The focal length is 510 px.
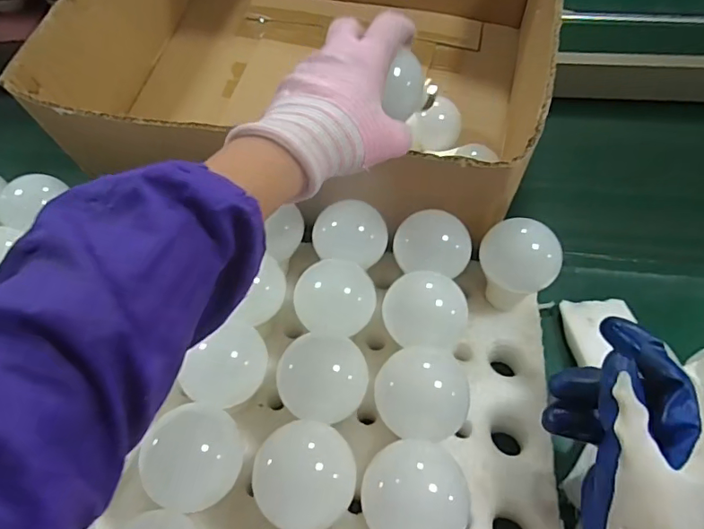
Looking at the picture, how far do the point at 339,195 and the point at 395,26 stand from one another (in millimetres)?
157

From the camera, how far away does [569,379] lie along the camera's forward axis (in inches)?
13.06

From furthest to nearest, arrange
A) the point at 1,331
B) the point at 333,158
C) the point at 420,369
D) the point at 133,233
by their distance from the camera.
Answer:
the point at 420,369, the point at 333,158, the point at 133,233, the point at 1,331

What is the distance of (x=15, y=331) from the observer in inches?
7.15

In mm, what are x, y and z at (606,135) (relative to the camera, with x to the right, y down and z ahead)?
(332, -169, 660)

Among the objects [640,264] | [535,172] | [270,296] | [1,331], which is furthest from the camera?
[535,172]

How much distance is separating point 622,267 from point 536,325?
0.482ft

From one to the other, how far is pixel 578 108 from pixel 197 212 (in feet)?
2.024

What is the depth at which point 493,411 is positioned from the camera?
15.27 inches

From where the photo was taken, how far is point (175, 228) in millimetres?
227

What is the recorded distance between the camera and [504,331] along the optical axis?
16.87 inches

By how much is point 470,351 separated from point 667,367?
5.68 inches

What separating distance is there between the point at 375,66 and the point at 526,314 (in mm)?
248

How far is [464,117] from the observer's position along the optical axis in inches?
22.71

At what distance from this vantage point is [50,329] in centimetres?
18.7

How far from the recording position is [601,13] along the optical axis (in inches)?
31.73

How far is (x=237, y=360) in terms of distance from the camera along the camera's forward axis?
0.348 metres

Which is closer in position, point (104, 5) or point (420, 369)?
point (420, 369)

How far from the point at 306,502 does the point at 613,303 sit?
32.8cm

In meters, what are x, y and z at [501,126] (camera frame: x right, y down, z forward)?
(0.167, -0.155, 0.563)

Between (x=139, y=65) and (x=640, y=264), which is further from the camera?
(x=139, y=65)

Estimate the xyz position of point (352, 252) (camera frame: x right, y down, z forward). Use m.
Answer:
(0.000, -0.011, 0.403)
